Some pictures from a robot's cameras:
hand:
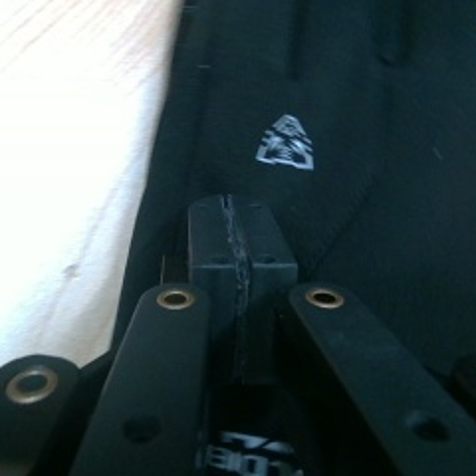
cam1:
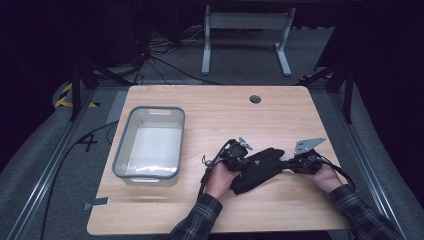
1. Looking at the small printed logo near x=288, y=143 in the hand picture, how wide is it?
14 millimetres
